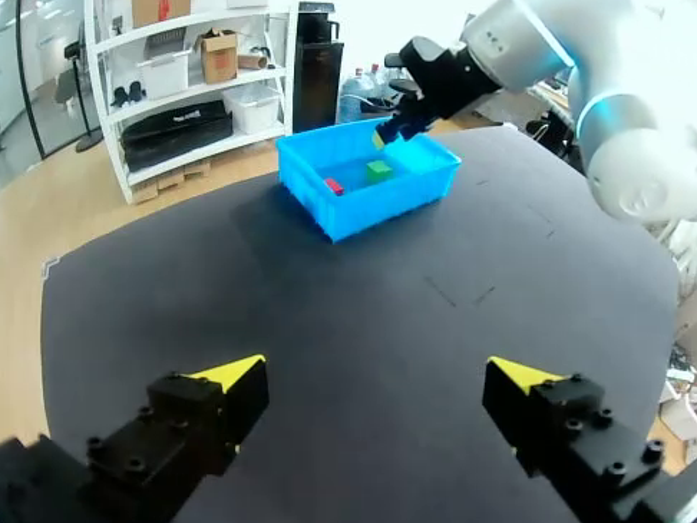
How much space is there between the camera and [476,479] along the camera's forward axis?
0.20 metres

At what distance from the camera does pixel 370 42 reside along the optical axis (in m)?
1.98

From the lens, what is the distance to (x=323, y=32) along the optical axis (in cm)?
160.3

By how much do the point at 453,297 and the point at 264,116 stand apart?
175.7 centimetres

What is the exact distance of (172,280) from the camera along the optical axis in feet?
1.04

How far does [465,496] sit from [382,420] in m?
0.11

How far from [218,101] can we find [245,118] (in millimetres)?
310

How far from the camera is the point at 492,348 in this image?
290mm

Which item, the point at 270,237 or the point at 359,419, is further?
the point at 270,237

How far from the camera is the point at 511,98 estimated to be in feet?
7.62

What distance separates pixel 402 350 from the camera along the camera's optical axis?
0.940 feet

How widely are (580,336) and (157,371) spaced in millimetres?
496

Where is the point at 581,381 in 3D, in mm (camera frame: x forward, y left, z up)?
(66, -69, -38)

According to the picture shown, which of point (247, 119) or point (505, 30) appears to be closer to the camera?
point (505, 30)

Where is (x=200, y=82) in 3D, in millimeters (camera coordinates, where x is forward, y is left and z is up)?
(1275, 826, 947)

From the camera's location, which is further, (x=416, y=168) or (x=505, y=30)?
(x=416, y=168)

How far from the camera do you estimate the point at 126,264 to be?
322 mm

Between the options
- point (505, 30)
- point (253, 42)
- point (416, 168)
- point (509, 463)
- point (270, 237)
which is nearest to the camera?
point (505, 30)

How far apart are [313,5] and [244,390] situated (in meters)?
2.23

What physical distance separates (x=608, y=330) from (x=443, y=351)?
0.901 feet

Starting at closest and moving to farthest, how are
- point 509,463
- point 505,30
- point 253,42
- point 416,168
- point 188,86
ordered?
1. point 505,30
2. point 509,463
3. point 416,168
4. point 188,86
5. point 253,42

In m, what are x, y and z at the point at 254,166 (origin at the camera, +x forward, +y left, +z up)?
(1.722, 0.582, 0.570)

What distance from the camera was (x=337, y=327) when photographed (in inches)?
11.80
